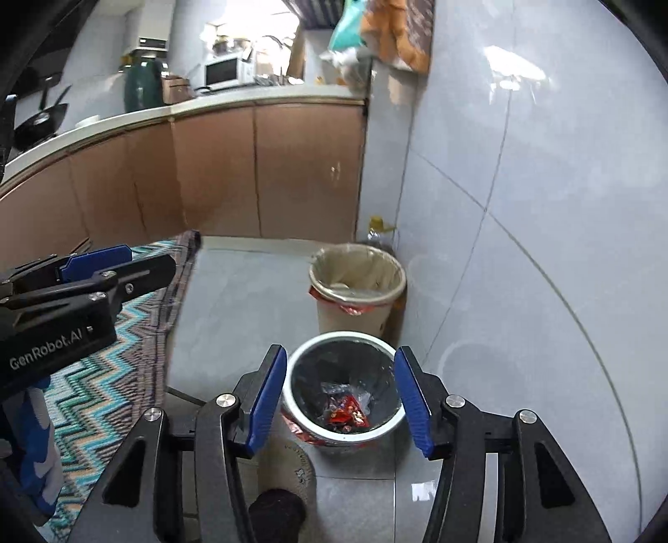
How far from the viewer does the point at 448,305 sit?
40.5cm

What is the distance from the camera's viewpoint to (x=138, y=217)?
805mm

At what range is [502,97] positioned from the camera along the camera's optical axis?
207 millimetres

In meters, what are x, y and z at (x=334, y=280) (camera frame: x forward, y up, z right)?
(0.854, 0.013, -0.020)

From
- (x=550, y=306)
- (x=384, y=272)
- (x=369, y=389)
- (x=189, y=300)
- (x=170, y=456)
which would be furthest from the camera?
(x=189, y=300)

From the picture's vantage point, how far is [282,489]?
408mm

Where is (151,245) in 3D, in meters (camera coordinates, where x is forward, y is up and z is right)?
(0.403, 0.076, -0.370)

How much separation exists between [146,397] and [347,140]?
3.363 feet

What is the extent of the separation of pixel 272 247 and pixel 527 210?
1.180 meters

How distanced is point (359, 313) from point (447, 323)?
0.837 feet

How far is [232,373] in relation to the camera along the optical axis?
2.372 feet

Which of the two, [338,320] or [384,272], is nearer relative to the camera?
[338,320]

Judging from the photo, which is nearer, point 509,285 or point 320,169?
point 509,285

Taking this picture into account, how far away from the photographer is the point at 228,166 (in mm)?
992

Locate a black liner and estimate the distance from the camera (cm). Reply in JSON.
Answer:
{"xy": [301, 355], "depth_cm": 50.5}

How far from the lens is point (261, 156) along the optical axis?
3.171ft

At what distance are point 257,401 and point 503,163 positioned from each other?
0.329 metres

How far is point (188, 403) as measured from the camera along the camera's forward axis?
0.613 meters
